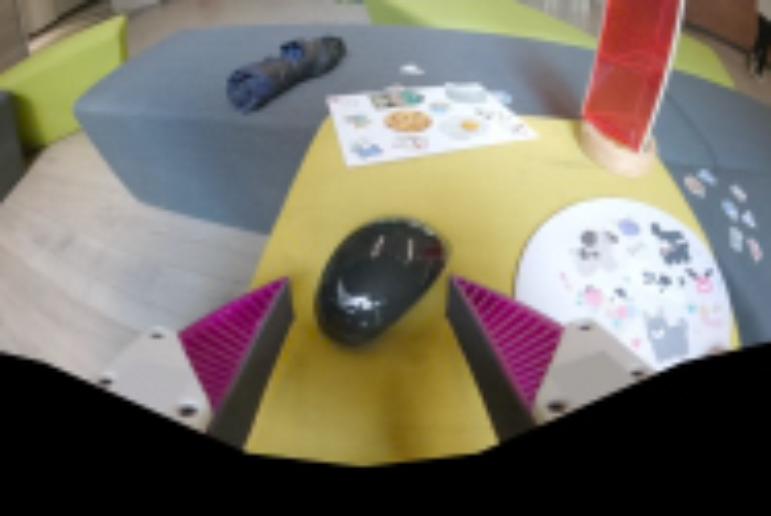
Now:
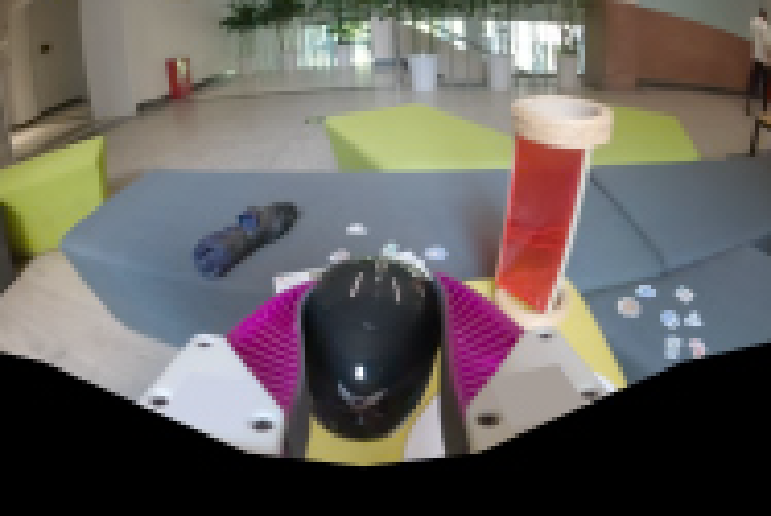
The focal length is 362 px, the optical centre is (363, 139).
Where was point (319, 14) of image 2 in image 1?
out of view
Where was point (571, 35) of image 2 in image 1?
out of view
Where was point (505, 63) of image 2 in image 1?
out of view
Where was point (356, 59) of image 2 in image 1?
out of view
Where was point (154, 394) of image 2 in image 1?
on the gripper
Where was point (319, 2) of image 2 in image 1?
out of view
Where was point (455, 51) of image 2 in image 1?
out of view
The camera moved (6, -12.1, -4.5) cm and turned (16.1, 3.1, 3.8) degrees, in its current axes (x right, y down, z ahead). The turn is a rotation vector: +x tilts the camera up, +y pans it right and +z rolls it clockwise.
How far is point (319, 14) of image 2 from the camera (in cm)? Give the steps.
Match in image 1: out of view, so can't triangulate
Depth by eye ≈ 583.9 cm
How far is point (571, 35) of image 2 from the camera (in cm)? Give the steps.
Match in image 1: out of view, so can't triangulate
Depth by eye ≈ 409.0 cm
